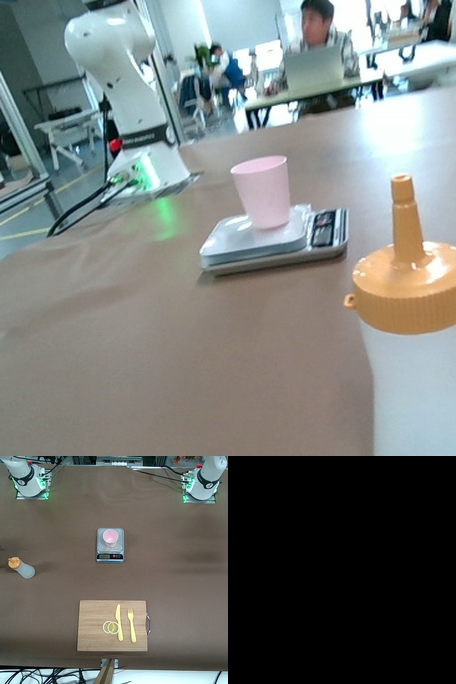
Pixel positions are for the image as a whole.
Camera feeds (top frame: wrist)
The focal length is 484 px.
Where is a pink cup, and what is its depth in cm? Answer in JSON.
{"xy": [262, 191], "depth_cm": 62.8}
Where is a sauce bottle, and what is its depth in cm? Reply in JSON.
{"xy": [420, 373], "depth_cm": 21.2}
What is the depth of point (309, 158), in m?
1.155
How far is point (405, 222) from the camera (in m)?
0.204
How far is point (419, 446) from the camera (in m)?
0.231
